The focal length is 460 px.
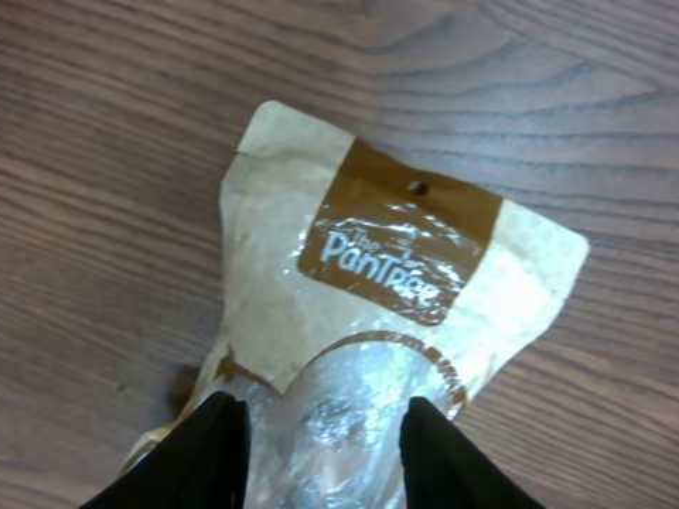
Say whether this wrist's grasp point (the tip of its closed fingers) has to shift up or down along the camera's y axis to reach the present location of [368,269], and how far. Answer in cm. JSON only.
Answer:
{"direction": "up", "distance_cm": 2.8}

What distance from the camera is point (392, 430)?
0.675 feet

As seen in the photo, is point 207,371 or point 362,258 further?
point 207,371

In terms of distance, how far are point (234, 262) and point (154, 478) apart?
13.3 centimetres

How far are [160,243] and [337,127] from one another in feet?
0.329

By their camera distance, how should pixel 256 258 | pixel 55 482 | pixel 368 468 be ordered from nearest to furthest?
pixel 256 258 → pixel 368 468 → pixel 55 482

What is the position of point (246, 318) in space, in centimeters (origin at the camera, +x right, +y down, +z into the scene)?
(-3.8, 2.6, 18.6)

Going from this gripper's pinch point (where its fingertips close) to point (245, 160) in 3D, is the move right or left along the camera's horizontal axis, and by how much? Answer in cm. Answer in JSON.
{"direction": "left", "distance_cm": 3.6}

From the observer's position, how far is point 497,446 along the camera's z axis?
9.19 inches

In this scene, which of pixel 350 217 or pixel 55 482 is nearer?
pixel 350 217

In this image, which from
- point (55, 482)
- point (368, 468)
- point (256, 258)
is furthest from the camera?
point (55, 482)

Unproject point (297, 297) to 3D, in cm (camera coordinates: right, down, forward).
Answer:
(-1.7, 1.8, 18.7)

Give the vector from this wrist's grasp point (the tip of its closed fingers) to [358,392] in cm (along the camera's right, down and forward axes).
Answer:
(1.3, 2.6, 10.7)

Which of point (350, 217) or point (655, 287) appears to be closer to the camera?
point (350, 217)

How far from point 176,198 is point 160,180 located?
0.036 ft

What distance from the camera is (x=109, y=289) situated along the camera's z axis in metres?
0.224

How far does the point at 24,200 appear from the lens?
21.6 centimetres

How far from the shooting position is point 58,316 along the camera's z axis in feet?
0.748

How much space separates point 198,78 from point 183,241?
0.075 m

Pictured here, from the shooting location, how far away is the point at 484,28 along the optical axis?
194mm

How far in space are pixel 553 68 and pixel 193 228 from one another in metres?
0.174

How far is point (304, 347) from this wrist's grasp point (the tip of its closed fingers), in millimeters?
99

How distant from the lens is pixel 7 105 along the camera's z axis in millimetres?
207

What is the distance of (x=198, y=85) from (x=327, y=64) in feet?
0.190

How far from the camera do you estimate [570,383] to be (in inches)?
8.86

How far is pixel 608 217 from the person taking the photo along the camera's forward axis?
208mm

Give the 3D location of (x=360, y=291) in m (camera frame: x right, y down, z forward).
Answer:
(0.008, 0.016, 0.194)
